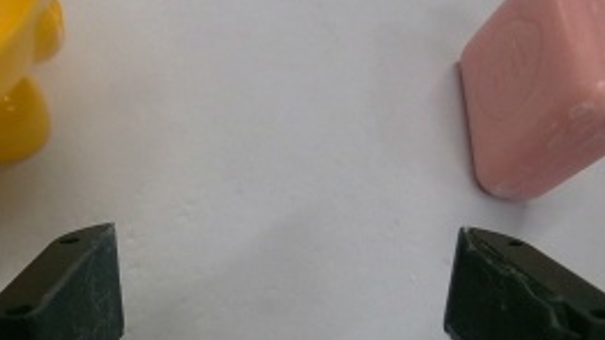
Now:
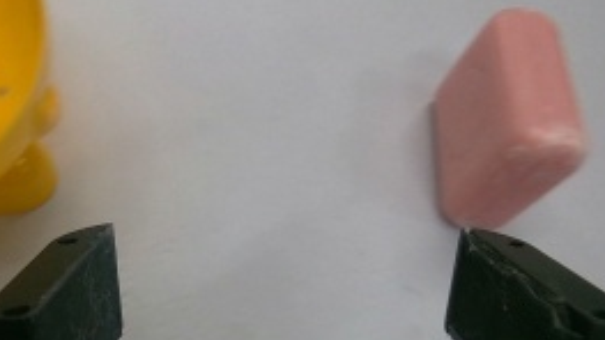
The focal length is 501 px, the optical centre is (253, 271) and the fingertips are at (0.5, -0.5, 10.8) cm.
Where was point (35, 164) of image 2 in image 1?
[25, 105]
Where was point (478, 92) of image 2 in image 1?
[524, 45]
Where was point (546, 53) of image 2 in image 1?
[603, 3]
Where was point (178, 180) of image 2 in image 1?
[191, 133]
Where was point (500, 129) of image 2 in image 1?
[558, 85]
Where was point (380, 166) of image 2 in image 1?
[409, 128]
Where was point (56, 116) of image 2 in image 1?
[60, 37]
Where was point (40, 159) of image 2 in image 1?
[31, 99]
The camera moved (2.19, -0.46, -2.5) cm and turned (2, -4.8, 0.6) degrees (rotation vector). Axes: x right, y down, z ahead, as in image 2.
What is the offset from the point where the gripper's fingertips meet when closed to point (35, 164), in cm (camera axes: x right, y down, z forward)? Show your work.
In image 1: (25, 105)
Lens distortion: small
Corrected for the turn = (25, 105) rotated by (-2, 4.8, -0.6) degrees = (74, 131)
Disparity in x = 74 − 35 = 39 px
Pixels from centre = 74 − 253 = -179 px
Depth = (focal length × move right − pixels from centre × move ahead) / disparity = (501 × 2.19 − (-179) × (-2.5)) / 39 = (1097.19 − 447.5) / 39 = 649.69 / 39 = 16.7 cm
Right of the camera = (x − centre x) × depth / focal length = (35 − 253) × 16.7 / 501 = -7.3 cm
Down from the camera = (y − centre y) × depth / focal length = (164 − 271) × 16.7 / 501 = -3.6 cm
From the fingertips = (right, down, depth) − fingertips = (-7.3, -3.6, 16.7) − (0.5, -0.5, 10.8) = (-7.8, -3.1, 5.9) cm
Is that point where the fingertips would close? no
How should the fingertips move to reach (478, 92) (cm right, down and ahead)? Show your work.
In image 1: (524, 45)
Lens distortion: small
Corrected for the turn = (524, 45) rotated by (-2, 4.8, -0.6) degrees = (574, 52)
Disparity in x = 574 − 478 = 96 px
Pixels from centre = 574 − 253 = 321 px
Depth = (focal length × move right − pixels from centre × move ahead) / disparity = (501 × 2.19 − 321 × (-2.5)) / 96 = (1097.19 − (-802.5)) / 96 = 1899.69 / 96 = 19.8 cm
Right of the camera ≈ 9.0 cm
Down from the camera ≈ -7.2 cm
From the fingertips = (right, down, depth) − fingertips = (9.0, -7.2, 19.8) − (0.5, -0.5, 10.8) = (8.5, -6.7, 9.0) cm
Is that point where the fingertips would close? no
